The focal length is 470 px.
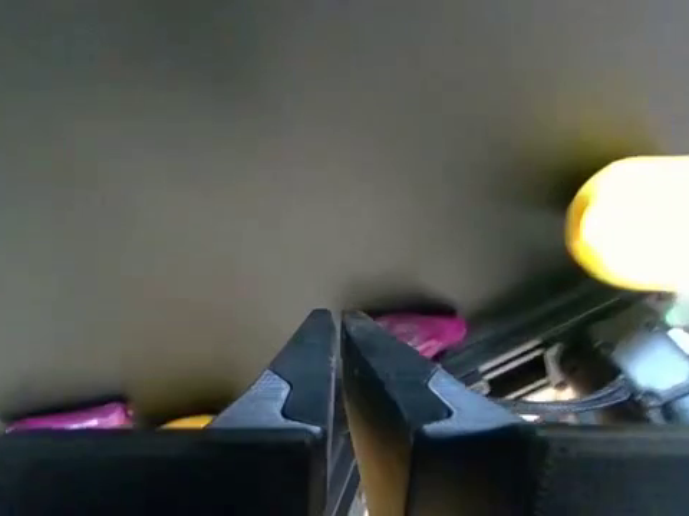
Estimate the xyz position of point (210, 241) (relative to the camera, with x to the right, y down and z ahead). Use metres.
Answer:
(-0.046, -0.006, 0.157)

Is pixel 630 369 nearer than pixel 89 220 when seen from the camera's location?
No

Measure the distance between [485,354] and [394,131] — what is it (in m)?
0.141

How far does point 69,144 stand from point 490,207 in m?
0.148

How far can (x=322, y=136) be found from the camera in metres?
0.143

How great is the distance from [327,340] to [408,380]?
0.064ft

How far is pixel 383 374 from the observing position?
0.243 ft

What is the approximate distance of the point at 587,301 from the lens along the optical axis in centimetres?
24.2

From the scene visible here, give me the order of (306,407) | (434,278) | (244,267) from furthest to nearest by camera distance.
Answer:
(434,278) → (244,267) → (306,407)

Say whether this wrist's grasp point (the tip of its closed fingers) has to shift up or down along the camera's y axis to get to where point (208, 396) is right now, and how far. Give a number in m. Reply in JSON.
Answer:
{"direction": "down", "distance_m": 0.048}

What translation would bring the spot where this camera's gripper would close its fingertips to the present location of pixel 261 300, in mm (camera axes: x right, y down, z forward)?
(-34, -2, 75)

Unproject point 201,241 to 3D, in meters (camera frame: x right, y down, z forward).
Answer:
(-0.049, -0.006, 0.156)

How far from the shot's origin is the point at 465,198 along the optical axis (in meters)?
0.181

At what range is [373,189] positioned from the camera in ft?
0.537

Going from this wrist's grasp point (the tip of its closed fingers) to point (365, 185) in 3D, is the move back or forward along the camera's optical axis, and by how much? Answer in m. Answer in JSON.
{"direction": "forward", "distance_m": 0.051}

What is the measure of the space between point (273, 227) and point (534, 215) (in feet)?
0.361

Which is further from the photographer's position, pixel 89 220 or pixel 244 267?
pixel 244 267

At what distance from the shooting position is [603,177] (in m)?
0.178

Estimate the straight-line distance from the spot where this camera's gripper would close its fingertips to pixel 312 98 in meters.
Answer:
0.069

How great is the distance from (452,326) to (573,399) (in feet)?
0.276

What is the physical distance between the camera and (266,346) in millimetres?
206

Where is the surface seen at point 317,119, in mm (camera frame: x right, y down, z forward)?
(-8, -41, 138)

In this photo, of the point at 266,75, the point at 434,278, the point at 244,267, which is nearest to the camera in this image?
the point at 266,75

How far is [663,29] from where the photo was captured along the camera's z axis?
0.156 m

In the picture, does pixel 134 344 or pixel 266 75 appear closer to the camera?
pixel 266 75

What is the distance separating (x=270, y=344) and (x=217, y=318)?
0.031 metres

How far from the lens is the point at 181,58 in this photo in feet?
0.374
